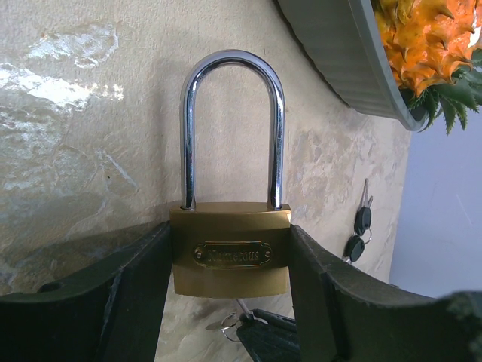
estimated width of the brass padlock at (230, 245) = 4.5 centimetres
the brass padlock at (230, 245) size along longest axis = 11.3 centimetres
